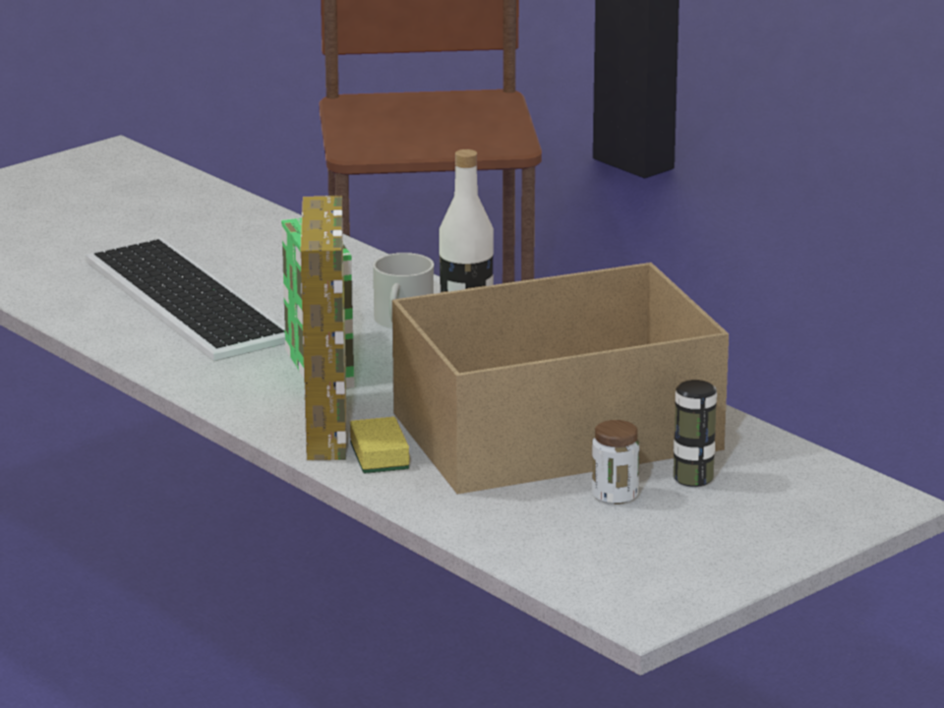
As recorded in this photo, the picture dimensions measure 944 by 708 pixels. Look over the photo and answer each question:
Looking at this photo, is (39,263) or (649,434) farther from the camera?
(39,263)

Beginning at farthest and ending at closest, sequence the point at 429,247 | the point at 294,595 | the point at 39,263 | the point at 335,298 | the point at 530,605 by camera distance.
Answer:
the point at 429,247 > the point at 294,595 > the point at 39,263 > the point at 335,298 > the point at 530,605

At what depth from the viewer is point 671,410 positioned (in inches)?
152.46

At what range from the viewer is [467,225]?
13.498ft

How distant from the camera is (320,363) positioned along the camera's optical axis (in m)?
3.84

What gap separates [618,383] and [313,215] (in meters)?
0.46

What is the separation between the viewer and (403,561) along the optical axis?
5.34m

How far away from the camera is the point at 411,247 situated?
671.4cm

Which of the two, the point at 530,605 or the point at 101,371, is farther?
the point at 101,371

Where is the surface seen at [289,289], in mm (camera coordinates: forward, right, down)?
(4147, -258, -91)

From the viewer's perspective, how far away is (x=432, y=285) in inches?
169.15

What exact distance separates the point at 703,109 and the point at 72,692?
10.372 feet

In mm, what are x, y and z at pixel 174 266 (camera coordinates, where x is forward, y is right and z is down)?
(4464, -452, -132)

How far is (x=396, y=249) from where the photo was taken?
6.70 metres

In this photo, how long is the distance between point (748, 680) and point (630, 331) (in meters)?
1.06

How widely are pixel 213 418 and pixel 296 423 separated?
0.12m

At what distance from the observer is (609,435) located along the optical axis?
147.51 inches
